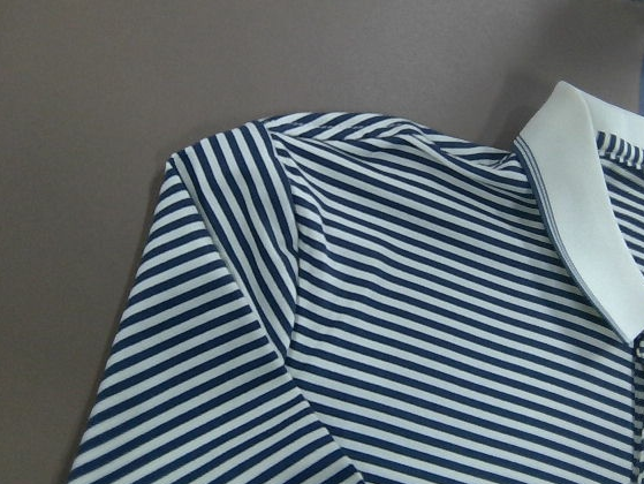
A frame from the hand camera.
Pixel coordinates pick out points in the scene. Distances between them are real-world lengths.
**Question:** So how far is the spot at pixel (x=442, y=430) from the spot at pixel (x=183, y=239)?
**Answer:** 123 mm.

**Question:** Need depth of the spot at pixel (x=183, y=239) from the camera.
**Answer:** 191 mm.

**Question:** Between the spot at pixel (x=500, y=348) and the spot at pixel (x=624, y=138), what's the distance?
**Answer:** 122 mm.

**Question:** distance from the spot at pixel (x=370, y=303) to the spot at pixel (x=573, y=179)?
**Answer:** 106 mm.

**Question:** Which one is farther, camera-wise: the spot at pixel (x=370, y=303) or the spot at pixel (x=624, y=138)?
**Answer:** The spot at pixel (x=624, y=138).

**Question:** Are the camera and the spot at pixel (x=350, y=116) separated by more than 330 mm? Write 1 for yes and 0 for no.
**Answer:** 0

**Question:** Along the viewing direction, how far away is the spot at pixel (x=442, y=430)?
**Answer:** 209 mm.

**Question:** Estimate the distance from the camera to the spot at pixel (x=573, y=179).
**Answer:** 232 mm.

